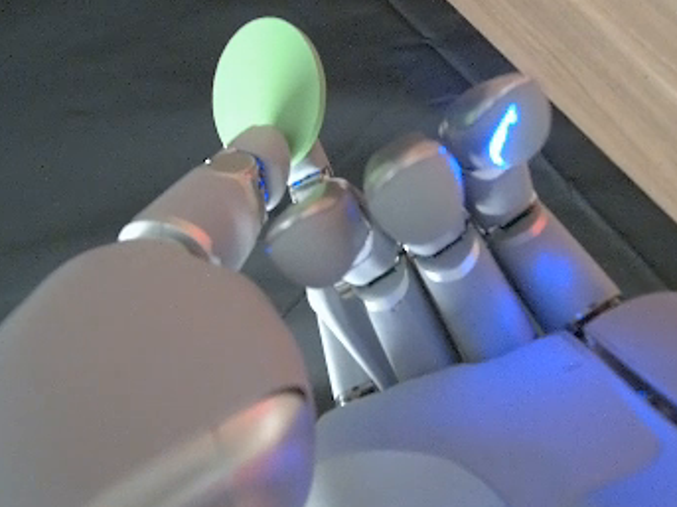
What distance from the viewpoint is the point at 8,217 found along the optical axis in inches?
27.85

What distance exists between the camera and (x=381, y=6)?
1.911 feet

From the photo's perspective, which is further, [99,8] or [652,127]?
[99,8]

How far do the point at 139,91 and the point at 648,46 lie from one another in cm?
62.9

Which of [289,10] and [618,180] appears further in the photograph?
[289,10]

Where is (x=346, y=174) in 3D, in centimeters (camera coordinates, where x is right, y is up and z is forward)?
(1.3, 9.8, 59.5)

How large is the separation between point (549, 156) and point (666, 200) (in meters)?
0.138

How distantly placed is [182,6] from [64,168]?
28.0 cm

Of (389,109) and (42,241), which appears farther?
(42,241)

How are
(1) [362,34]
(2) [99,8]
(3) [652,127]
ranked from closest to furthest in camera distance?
(3) [652,127]
(1) [362,34]
(2) [99,8]

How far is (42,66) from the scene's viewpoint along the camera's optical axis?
2.292 ft

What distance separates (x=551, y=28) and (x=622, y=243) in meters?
0.262

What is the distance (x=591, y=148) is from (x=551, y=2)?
21.0 cm

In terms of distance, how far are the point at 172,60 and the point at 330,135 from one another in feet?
0.835

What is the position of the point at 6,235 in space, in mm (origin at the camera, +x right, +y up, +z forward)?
(-497, 24, 708)

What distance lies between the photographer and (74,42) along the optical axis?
0.687 m

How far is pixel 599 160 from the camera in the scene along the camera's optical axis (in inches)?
20.51

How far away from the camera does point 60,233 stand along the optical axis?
27.07 inches

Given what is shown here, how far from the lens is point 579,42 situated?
38.3 cm

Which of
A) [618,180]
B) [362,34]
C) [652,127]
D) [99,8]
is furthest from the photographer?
[99,8]

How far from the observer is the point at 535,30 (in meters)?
0.427

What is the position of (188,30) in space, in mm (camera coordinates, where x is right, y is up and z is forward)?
(-210, 291, 645)

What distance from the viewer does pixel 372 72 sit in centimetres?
58.5
